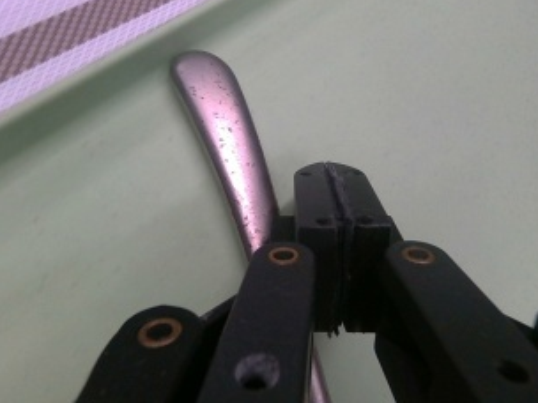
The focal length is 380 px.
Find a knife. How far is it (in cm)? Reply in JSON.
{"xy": [229, 145], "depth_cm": 10.7}
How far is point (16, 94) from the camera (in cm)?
9.9
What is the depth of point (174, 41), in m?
0.107
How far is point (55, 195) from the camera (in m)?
0.091
